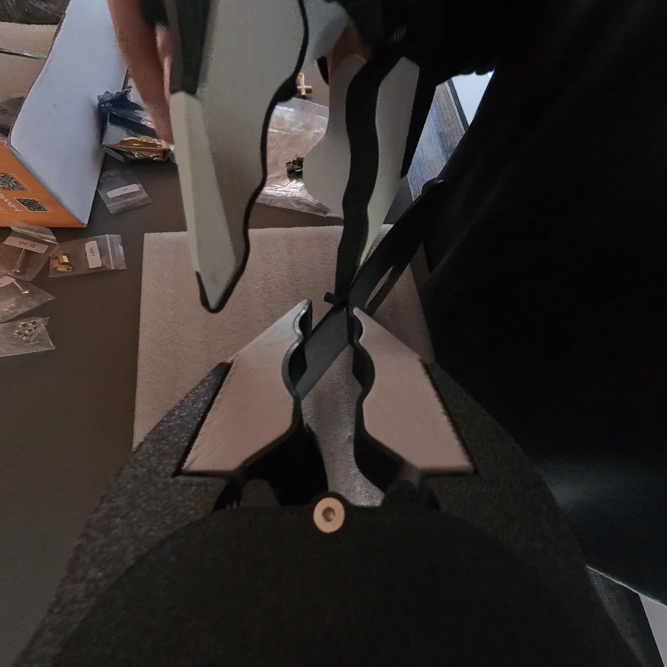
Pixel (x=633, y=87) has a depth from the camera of 14.0 cm.
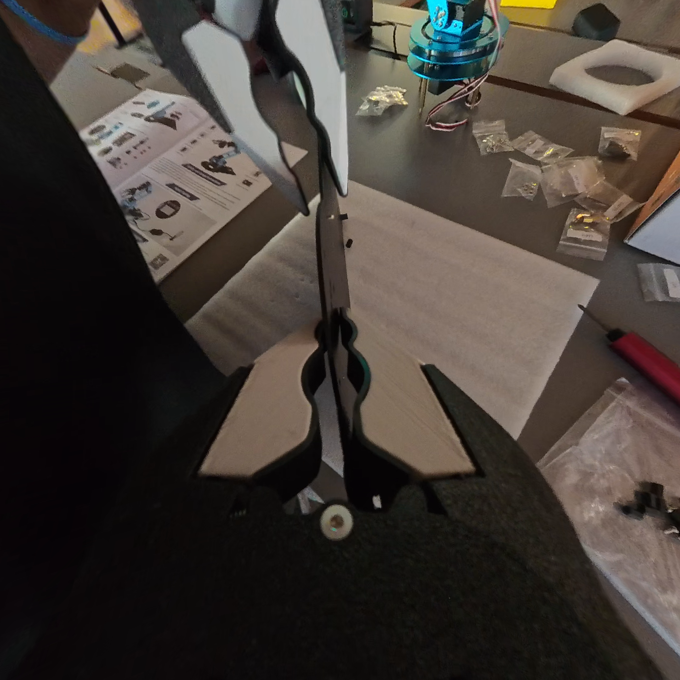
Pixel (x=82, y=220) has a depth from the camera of 13.0 cm.
